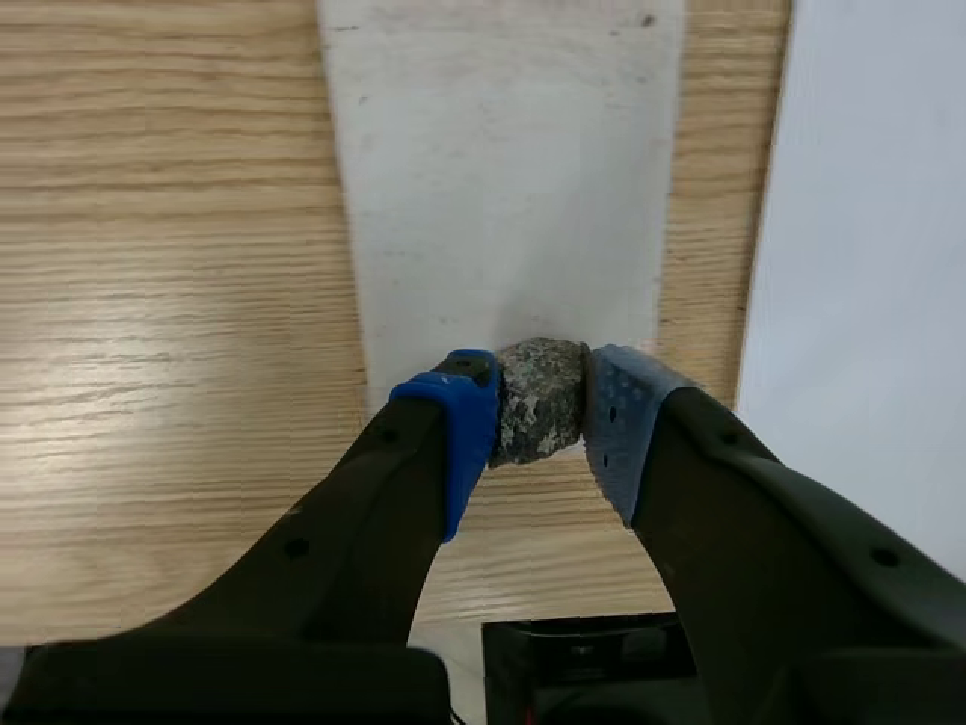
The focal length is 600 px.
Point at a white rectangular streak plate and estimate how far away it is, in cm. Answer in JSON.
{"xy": [498, 183], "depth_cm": 10.6}
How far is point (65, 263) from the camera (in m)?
0.12
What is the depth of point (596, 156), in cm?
10.5
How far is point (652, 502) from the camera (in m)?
0.12
